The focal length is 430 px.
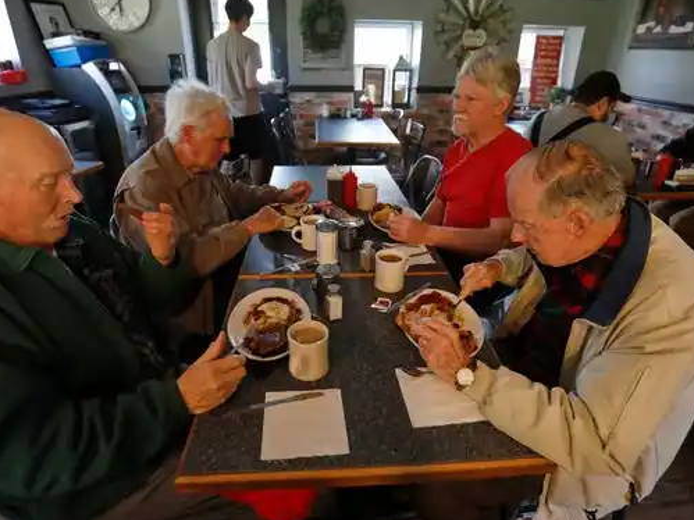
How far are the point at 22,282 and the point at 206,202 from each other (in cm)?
101

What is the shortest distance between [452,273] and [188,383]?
1.24 meters

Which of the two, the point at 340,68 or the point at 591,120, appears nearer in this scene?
the point at 591,120

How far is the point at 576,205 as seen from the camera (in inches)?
34.7

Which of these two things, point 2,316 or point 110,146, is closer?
point 2,316

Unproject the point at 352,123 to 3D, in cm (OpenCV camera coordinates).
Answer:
(6, -150, 463)

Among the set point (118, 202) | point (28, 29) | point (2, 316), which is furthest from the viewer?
point (28, 29)

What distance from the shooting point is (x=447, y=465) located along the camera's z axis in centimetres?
81

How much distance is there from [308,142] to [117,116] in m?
2.19

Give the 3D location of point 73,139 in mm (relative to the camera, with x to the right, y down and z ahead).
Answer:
(-2617, -1155, 4043)

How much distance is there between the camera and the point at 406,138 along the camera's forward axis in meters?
4.17

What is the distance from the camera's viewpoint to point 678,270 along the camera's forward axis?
0.88 m

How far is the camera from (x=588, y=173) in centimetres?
87

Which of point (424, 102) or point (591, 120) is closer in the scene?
point (591, 120)

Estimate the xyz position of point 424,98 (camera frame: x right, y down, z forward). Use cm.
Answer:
(99, -207, 538)

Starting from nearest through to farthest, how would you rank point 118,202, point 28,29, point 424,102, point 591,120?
point 118,202, point 591,120, point 28,29, point 424,102

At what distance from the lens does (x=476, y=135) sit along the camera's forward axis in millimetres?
1698

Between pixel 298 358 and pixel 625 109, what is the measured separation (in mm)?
5699

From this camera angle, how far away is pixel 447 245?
1.61 m

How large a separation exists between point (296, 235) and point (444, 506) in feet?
3.43

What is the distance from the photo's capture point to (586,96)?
8.15 feet

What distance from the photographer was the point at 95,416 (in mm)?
853

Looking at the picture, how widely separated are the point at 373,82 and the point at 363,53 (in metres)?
0.39
